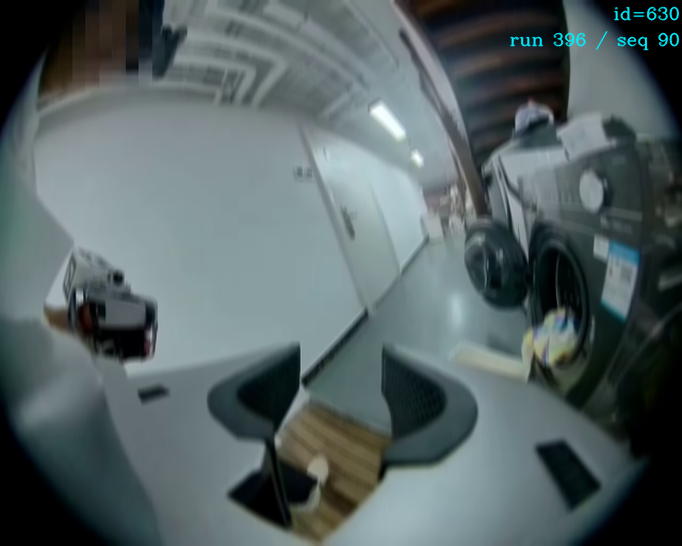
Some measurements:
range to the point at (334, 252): 55.7 inches.
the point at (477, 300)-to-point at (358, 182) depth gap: 31.9 inches.
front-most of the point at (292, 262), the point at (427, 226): The point at (292, 262).
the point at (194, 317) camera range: 24.1 inches.
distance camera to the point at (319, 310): 46.9 inches.
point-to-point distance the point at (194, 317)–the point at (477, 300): 77.2 inches.
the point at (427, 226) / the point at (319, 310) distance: 163.7 inches.
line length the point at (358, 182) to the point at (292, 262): 58.6 inches.
